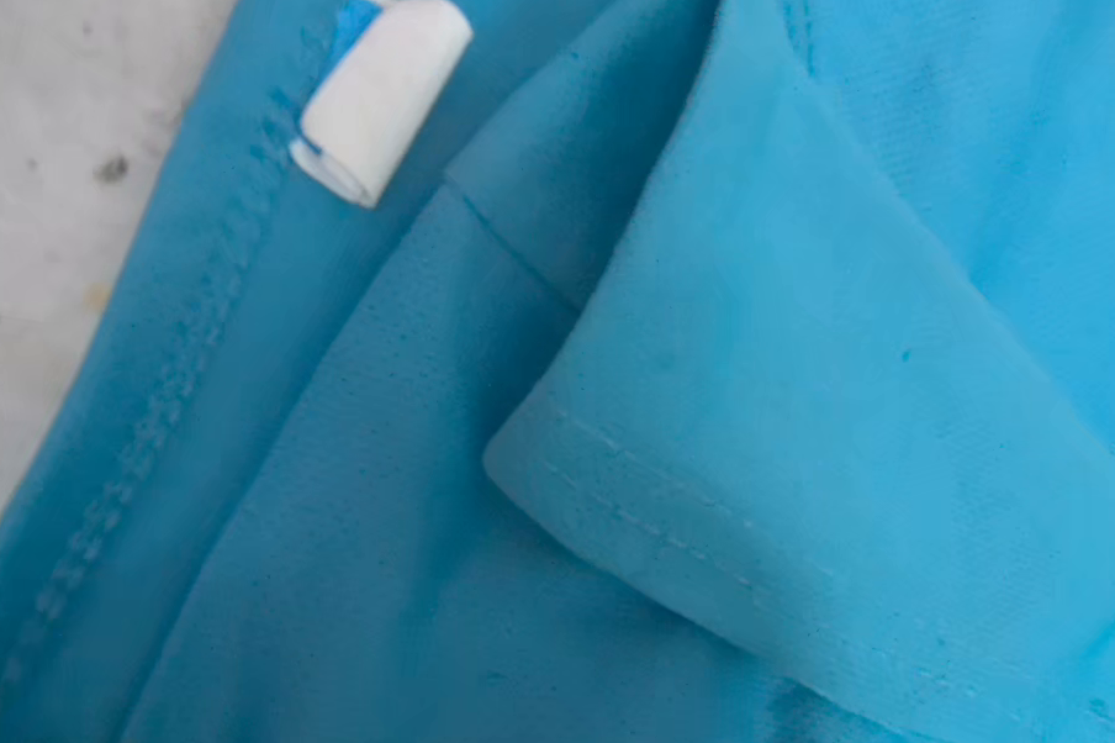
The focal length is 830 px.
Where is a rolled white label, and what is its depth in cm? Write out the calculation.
Position in the image: (387, 94)
Edges: (329, 74), (428, 112)
Apparent size = sqrt((428 - 329)^2 + (112 - 74)^2) = 106 px
Real size: about 1.3 cm
Depth = focal length * real size / apparent size = 830 * 1.3 / 106 = 10.2 cm
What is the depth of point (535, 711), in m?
0.12
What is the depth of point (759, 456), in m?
0.13
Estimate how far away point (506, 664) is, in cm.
11.7
